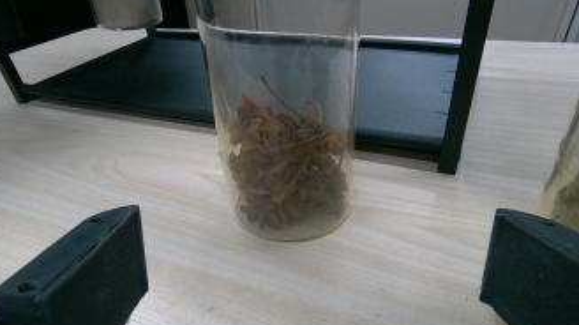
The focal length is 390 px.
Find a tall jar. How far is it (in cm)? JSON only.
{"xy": [278, 30], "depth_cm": 13.6}
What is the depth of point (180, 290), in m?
0.168
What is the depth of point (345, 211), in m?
0.195
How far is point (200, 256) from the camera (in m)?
0.184
